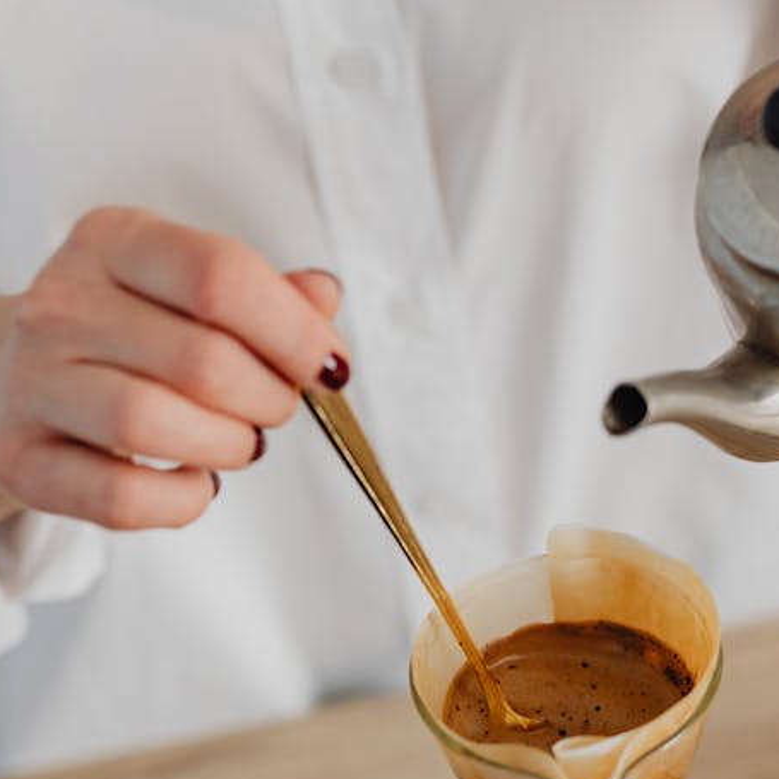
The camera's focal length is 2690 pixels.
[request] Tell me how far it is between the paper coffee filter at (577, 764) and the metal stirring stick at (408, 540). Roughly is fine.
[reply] 8 cm
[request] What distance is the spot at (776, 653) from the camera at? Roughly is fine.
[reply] 103 cm
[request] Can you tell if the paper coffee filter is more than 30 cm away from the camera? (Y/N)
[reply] Y
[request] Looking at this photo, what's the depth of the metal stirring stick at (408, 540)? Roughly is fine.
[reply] 75 cm
